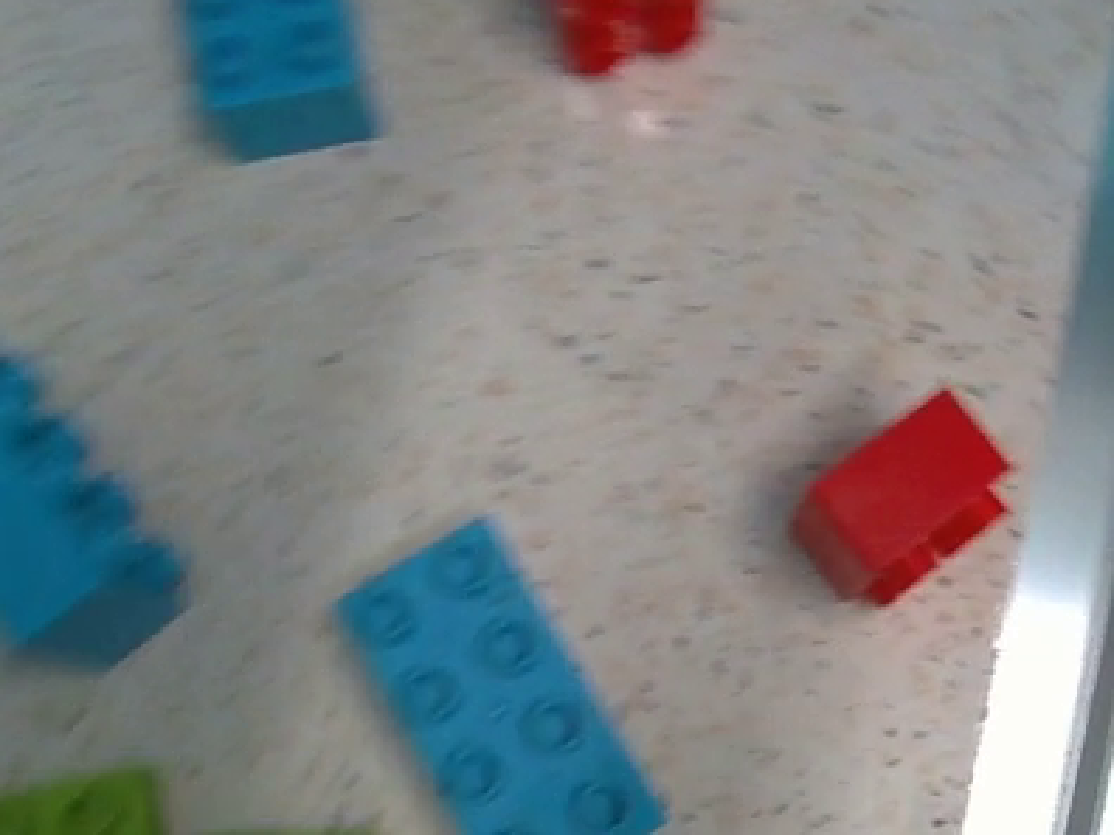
If the image were rotated 90 degrees counterclockwise, would the small red lego seen at column 901, row 493 be below or above the blue lego seen at column 502, row 712?
above

If a level laser beam moves upward across the image from its bottom, which of the blue lego seen at column 502, row 712 or the small red lego seen at column 901, row 493 does it cross first?
the blue lego

To check whether a tray fits between them, you run a ruler from the blue lego seen at column 502, row 712 toward the small red lego seen at column 901, row 493. Which way in the picture does it point, left or right?
right

